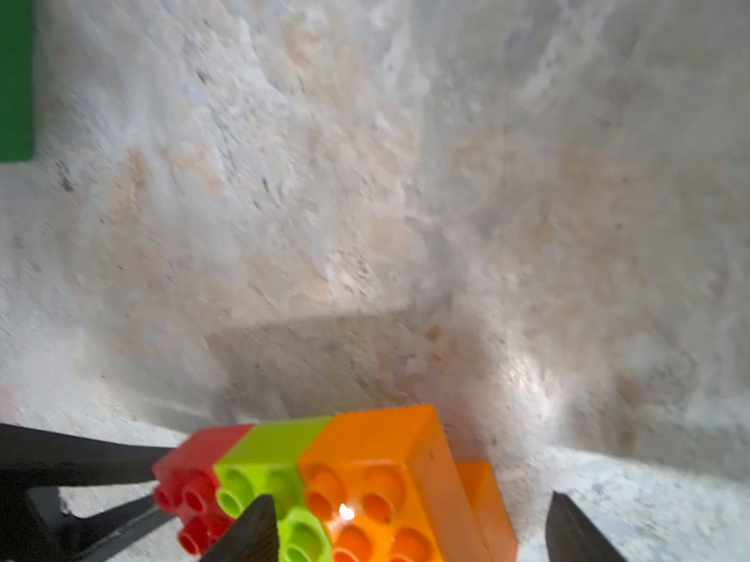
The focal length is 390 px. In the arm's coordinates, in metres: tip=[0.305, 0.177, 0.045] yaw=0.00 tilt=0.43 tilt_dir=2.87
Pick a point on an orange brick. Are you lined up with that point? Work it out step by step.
Orange brick: pixel (413, 559)
Where the gripper would land: (410, 510)
Offset right in the picture ≈ 0.004 m
Offset up in the picture ≈ -0.005 m
Picture right, in the arm's axes = (cos(yaw), sin(yaw)) = (cos(0.00), sin(0.00)) = (1.000, 0.000)
Picture up, in the arm's axes = (-sin(yaw), cos(yaw)) = (0.000, 1.000)
Move = offset right * picture right + offset up * picture up = 0.004 * (1.000, 0.000) + (-0.005) * (0.000, 1.000) = (0.004, -0.005) m
Goal = tip + move = (0.305, 0.177) + (0.004, -0.005) = (0.309, 0.172) m
Distance to move = sqrt(0.004^2 + (-0.005)^2) = 0.006 m
Lined up (within 0.02 m)? 0.006 < 0.02, so yes
